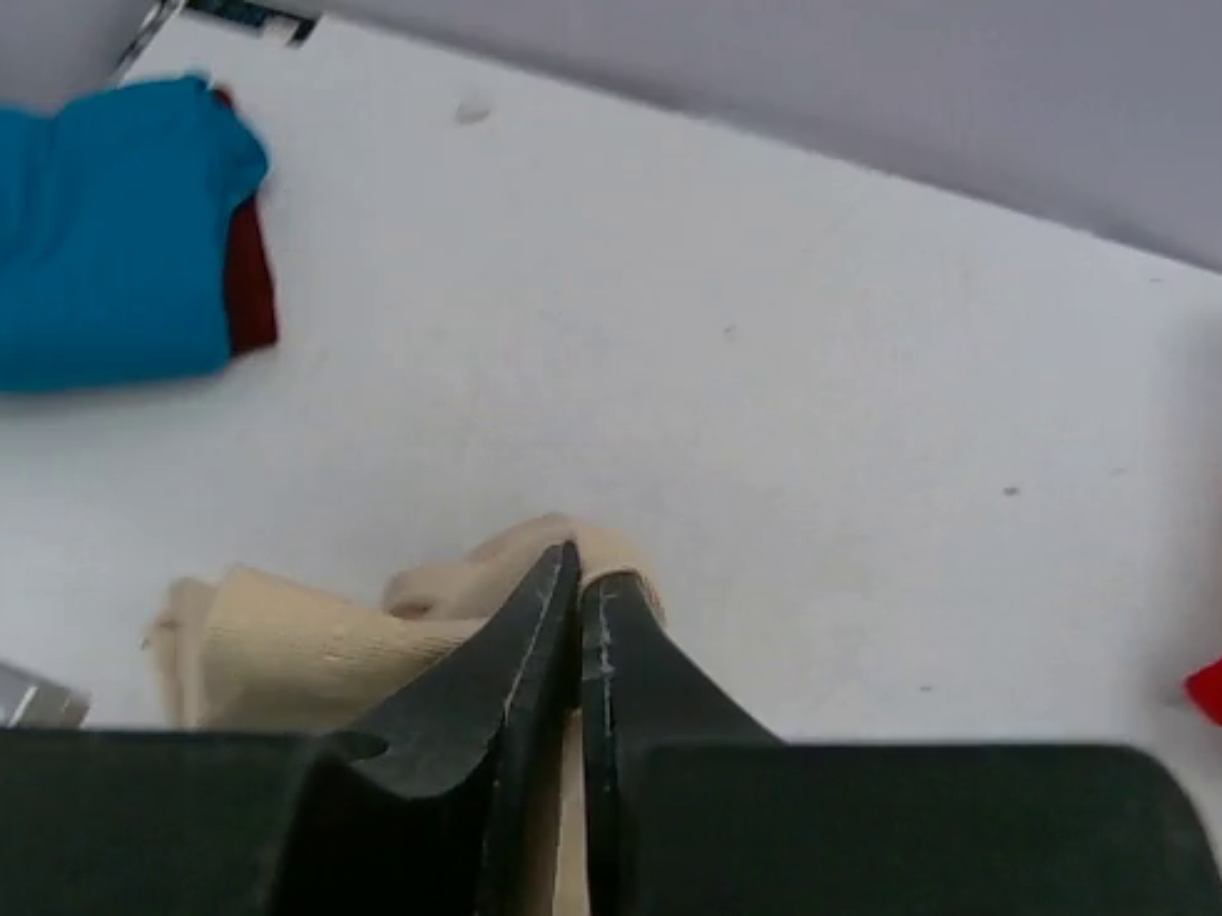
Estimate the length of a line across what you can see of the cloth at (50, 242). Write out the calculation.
Real size: about 17.6 cm
Edge pixels: (38, 115), (65, 387)
Apparent size = sqrt((65 - 38)^2 + (387 - 115)^2) = 273 px
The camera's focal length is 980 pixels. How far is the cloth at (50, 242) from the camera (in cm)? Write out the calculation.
Depth = focal length * real size / apparent size = 980 * 17.6 / 273 = 63.2 cm
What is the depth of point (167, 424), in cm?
62.4
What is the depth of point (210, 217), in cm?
60.6
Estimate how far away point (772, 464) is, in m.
0.617
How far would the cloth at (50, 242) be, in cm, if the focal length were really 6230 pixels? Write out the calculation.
Depth = focal length * real size / apparent size = 6230 * 17.6 / 273 = 401.6 cm
